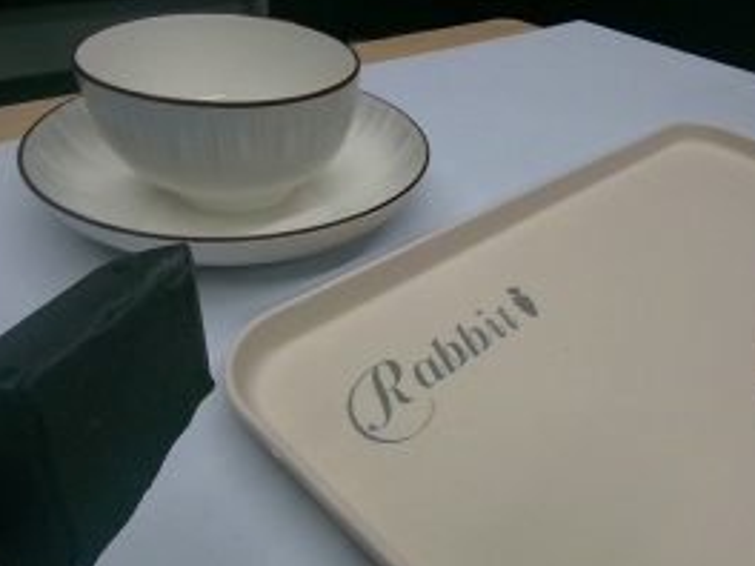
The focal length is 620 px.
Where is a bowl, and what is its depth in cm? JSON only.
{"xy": [230, 61], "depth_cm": 30.7}
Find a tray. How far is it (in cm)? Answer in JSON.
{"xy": [504, 395], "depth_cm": 21.3}
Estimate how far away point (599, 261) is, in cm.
28.9
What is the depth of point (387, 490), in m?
0.177
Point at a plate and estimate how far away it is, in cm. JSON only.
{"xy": [121, 210], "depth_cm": 27.4}
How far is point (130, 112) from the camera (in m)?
0.222
